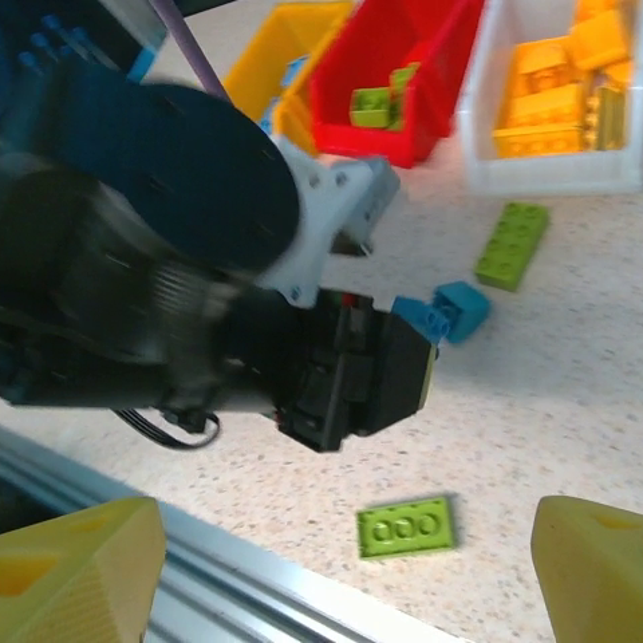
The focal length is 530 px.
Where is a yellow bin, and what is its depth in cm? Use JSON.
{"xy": [299, 30], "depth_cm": 57.6}
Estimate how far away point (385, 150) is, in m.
0.460
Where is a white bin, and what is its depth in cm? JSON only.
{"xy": [511, 23], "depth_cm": 42.6}
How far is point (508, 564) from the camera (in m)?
0.313
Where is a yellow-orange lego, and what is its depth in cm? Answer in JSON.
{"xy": [599, 43], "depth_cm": 36.3}
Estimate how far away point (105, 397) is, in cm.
17.6
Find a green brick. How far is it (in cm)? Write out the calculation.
Pixel: (511, 248)
Edge pixels: (492, 286), (531, 204)
Size in the image = sqrt((531 - 492)**2 + (286 - 204)**2) = 91 px
True size ~ 6.7 cm
Depth = focal length * true size / size in the image = 530 * 6.7 / 91 = 39.0 cm
